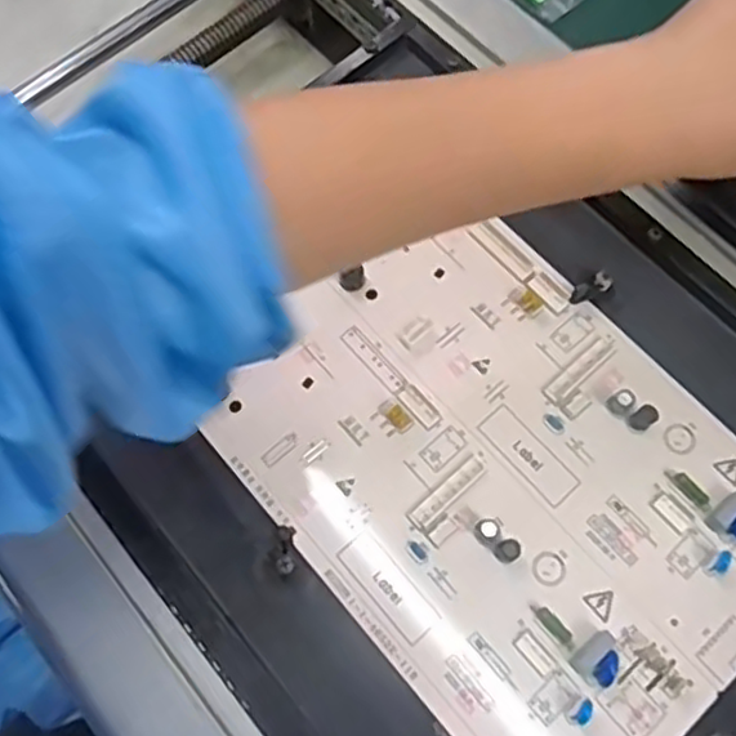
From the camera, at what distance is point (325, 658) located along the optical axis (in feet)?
1.085

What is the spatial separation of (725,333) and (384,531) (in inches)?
6.98

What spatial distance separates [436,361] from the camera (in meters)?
0.368

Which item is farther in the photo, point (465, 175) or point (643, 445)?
point (643, 445)

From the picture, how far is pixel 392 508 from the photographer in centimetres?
34.7

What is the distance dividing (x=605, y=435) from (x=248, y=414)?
158 millimetres

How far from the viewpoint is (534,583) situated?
0.339m

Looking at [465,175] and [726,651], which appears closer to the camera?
[465,175]

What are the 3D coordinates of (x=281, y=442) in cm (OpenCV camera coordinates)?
(-3.9, 3.2, 35.6)

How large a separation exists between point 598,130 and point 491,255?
0.125m

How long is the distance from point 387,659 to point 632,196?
23.7 cm

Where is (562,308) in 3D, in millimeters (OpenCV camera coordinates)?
(90, -29, 375)

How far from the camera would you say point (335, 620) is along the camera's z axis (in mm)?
333

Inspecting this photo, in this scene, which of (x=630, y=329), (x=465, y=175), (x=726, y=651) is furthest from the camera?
(x=630, y=329)

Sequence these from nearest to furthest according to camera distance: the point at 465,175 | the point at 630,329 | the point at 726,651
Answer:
the point at 465,175
the point at 726,651
the point at 630,329

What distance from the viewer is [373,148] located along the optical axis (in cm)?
25.0

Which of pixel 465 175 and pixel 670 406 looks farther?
pixel 670 406

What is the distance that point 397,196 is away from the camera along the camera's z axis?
255 mm

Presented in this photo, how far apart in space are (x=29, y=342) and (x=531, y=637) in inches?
9.09

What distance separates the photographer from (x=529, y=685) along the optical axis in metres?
0.328

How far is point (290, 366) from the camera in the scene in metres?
0.367

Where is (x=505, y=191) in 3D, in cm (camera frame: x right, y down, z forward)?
(4.6, -6.0, 26.6)

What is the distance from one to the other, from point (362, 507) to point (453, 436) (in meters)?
0.050
